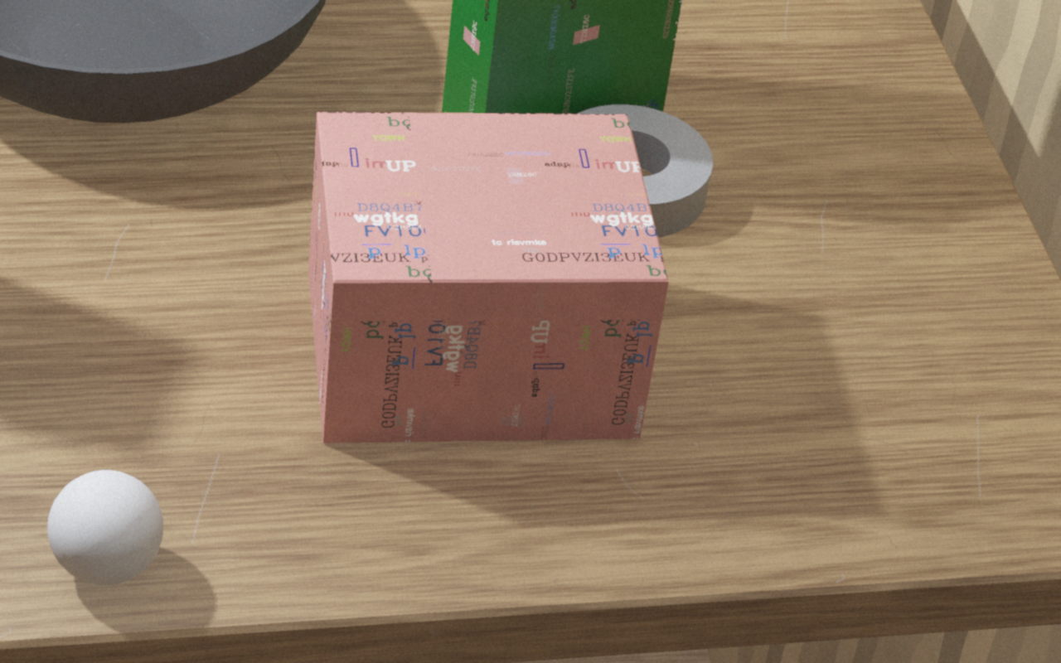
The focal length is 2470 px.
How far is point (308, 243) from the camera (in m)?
1.012
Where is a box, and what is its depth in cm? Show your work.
Position in the image: (482, 278)
Endpoints: (488, 113), (488, 440)
Size in the image = 440 - 113 = 327 px
Actual size ≈ 12.7 cm
Distance from the camera = focal length × actual size / size in the image = 2470 × 12.7 / 327 = 95.9 cm
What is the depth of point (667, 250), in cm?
103.2
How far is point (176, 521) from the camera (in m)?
0.889
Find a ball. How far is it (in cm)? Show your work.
Position in the image: (105, 527)
Endpoints: (47, 527), (162, 527)
Size in the image = 162 - 47 = 115 px
Actual size ≈ 3.9 cm
Distance from the camera = focal length × actual size / size in the image = 2470 × 3.9 / 115 = 83.8 cm
